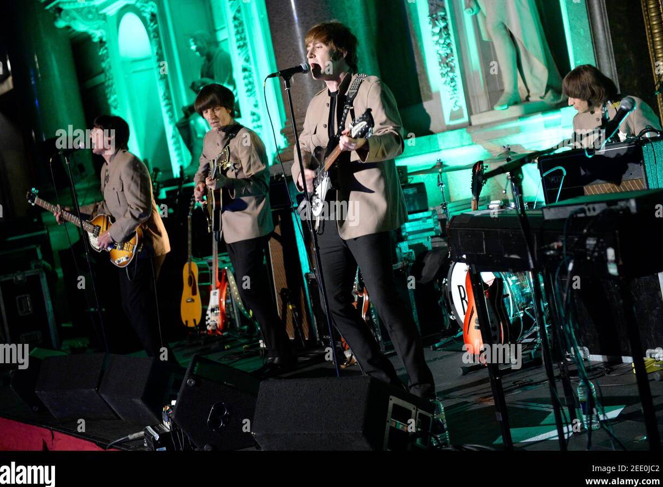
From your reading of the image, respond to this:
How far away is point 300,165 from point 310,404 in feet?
3.72

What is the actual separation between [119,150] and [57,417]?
193cm

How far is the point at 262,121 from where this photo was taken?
878 cm

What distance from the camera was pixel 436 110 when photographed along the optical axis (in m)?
7.15

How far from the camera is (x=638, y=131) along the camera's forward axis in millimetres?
4496

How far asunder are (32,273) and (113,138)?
3.32 meters

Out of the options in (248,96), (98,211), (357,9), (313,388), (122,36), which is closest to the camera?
(313,388)

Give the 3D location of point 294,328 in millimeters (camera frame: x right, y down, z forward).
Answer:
(-332, 769, 6627)

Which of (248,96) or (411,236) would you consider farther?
(248,96)

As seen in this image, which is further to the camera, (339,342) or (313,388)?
(339,342)

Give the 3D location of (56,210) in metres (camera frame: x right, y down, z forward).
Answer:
(-2.19, -0.26, 5.86)

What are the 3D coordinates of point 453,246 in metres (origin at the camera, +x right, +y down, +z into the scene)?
(0.50, 0.01, 3.03)

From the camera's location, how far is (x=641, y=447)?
2.88m

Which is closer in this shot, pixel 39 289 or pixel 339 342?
pixel 339 342

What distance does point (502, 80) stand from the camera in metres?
6.58

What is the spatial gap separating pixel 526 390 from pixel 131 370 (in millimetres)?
2237

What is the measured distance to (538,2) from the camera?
6.35m

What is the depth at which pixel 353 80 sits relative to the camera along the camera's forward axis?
148 inches

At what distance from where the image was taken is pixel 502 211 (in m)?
2.93

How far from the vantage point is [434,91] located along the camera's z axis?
714 cm

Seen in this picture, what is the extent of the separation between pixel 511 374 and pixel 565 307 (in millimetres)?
1775

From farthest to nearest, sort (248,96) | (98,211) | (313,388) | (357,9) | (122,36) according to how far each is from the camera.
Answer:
1. (122,36)
2. (248,96)
3. (357,9)
4. (98,211)
5. (313,388)

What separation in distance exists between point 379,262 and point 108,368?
1964 millimetres
